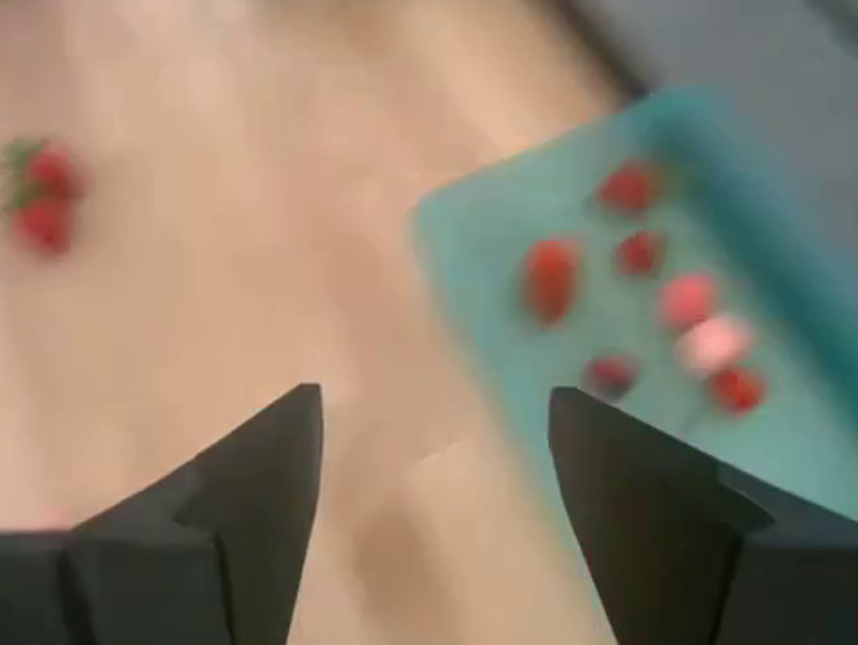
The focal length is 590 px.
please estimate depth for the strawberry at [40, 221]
It's roughly 37.0 cm from the lens.
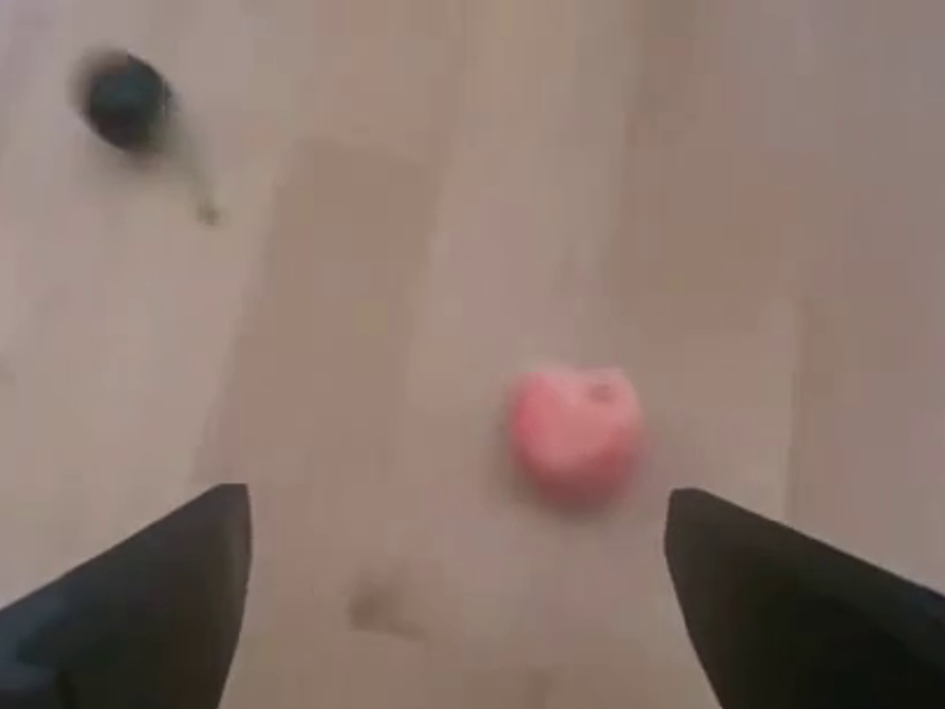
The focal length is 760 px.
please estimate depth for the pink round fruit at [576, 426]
It's roughly 15.4 cm from the lens.
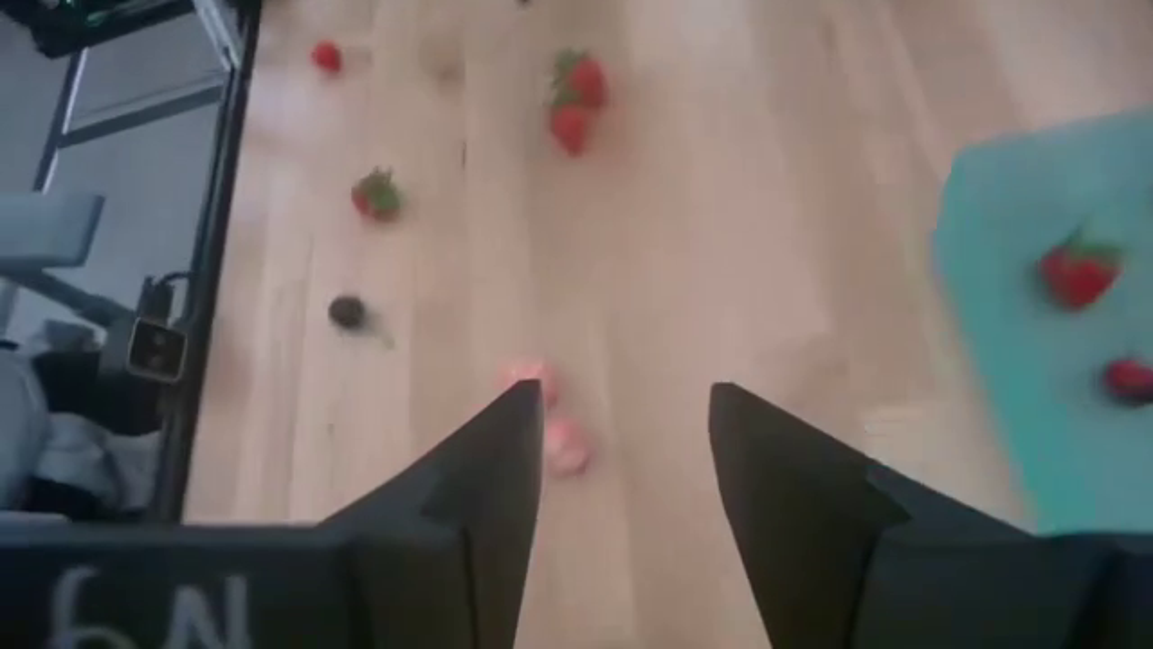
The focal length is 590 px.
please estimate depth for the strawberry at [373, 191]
It's roughly 44.9 cm from the lens.
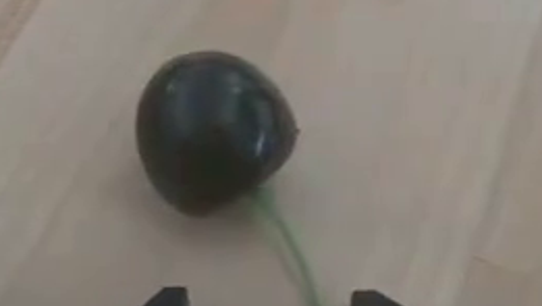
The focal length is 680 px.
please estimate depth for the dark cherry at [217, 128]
It's roughly 9.9 cm from the lens.
